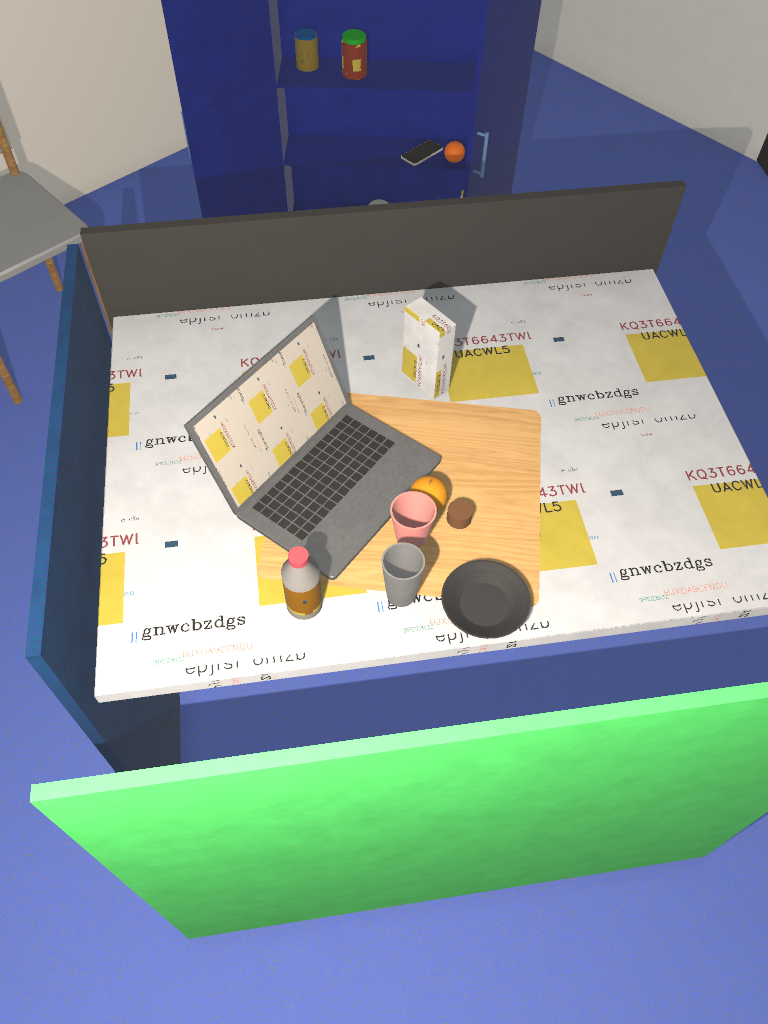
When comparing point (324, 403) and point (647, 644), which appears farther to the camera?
point (647, 644)

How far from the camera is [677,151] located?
355.2 cm

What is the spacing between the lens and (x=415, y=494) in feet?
4.54

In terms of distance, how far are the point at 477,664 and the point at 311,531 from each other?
943 millimetres

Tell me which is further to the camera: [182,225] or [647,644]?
[647,644]

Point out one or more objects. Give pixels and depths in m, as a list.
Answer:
- box [427, 347]: 1.516 m

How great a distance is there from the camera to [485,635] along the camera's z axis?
1297mm

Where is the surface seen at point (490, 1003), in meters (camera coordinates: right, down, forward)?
(0.223, 1.031, 1.761)

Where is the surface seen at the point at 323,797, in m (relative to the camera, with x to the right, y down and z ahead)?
(-0.081, 0.382, 1.124)

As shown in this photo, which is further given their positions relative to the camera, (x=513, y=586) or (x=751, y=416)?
(x=751, y=416)

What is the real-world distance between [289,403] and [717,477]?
2.538ft

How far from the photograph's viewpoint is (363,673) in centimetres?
218.1

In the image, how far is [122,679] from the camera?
1270mm

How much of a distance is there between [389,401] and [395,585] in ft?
1.49

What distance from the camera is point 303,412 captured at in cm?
148.9

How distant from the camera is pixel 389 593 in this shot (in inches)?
51.98

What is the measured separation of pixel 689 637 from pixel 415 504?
1.20m

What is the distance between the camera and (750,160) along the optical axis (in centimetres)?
352.2
